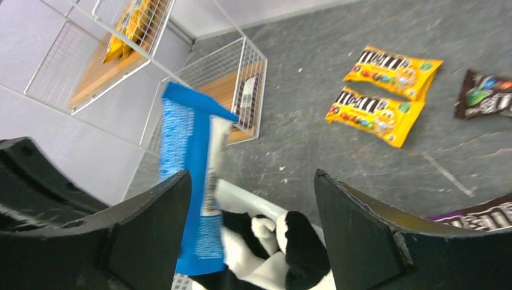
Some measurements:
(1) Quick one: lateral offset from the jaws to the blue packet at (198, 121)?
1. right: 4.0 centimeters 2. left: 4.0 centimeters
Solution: 2. left: 4.0 centimeters
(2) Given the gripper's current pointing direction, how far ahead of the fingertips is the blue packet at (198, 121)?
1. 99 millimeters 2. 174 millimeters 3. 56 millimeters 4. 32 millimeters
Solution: 3. 56 millimeters
